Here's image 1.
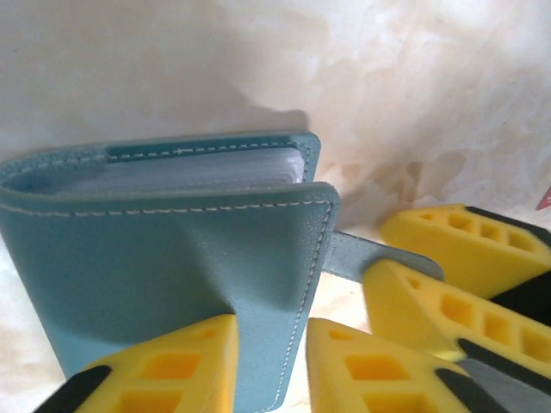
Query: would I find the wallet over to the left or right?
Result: left
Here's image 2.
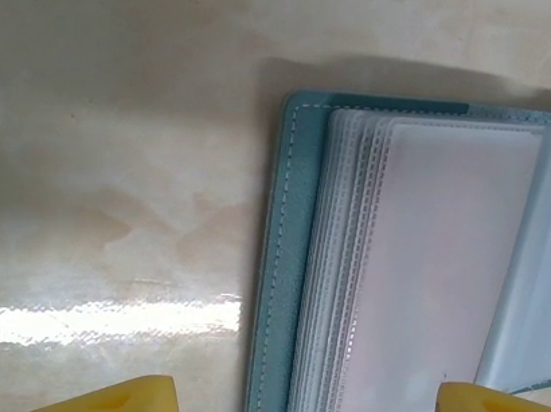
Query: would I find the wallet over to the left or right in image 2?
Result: right
